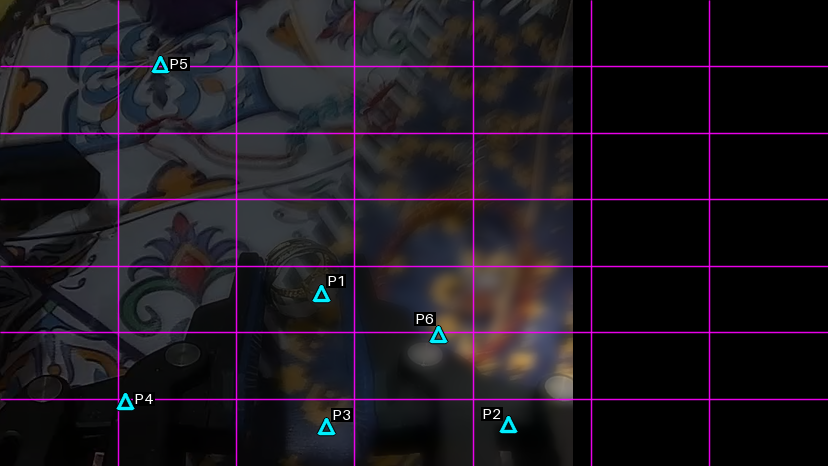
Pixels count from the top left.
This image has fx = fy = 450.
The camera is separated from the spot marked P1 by 0.136 m.
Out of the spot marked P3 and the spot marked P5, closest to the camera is the spot marked P3.
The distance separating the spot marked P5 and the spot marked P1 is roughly 0.120 m.
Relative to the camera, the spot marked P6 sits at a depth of 0.136 m.
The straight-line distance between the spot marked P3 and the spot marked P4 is 0.072 m.
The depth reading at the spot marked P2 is 0.068 m.
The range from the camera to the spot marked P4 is 0.071 m.
